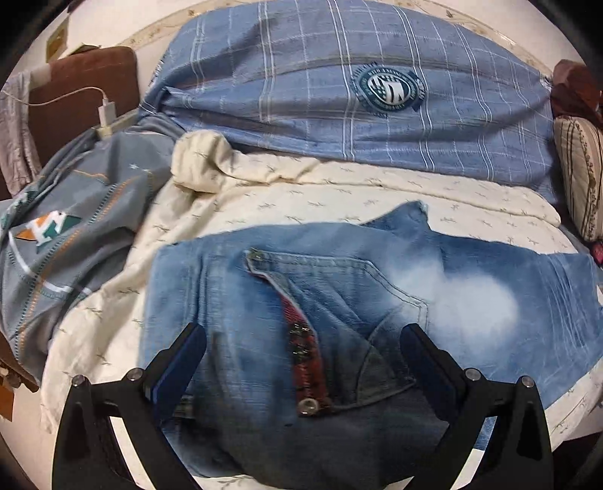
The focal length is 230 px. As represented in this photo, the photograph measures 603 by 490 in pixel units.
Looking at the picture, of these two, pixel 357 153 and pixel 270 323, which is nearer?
pixel 270 323

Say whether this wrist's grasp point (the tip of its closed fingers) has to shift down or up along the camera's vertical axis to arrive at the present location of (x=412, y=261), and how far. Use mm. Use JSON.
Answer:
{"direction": "up", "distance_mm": 33}

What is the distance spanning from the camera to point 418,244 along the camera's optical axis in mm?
197

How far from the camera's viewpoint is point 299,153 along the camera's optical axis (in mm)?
384

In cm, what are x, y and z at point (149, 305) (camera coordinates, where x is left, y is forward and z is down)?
(11.0, 13.9, 3.4)

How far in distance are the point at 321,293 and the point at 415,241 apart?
0.371ft

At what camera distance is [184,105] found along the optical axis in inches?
13.55

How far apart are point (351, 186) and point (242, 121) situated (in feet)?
0.787

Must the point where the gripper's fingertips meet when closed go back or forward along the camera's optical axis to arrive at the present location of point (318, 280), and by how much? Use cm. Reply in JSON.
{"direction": "forward", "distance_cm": 2.9}

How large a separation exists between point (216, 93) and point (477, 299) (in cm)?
53.1

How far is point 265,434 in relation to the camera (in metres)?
0.087

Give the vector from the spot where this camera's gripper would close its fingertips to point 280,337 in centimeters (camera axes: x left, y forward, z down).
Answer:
(1.1, -0.6, 0.9)

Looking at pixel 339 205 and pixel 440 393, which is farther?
pixel 339 205

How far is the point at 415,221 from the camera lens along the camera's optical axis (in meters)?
0.209

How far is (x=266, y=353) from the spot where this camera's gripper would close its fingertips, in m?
0.028

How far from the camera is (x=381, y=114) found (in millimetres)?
358

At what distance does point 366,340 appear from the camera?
13.2 centimetres

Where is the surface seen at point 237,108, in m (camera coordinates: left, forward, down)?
(0.115, 0.344, -0.274)

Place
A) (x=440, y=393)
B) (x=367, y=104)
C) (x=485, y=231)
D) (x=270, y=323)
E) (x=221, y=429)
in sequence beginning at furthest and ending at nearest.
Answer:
(x=367, y=104) → (x=485, y=231) → (x=270, y=323) → (x=221, y=429) → (x=440, y=393)

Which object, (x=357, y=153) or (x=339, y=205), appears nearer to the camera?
(x=339, y=205)

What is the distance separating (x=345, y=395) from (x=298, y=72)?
514 millimetres

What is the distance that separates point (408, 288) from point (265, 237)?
12.2 cm

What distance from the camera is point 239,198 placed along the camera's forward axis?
1.057 feet

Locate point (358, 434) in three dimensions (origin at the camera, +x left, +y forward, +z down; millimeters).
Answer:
(-30, 90, 90)

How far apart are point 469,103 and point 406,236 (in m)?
0.421

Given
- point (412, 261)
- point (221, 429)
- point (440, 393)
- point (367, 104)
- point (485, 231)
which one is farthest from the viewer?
point (367, 104)

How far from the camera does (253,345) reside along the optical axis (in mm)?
120
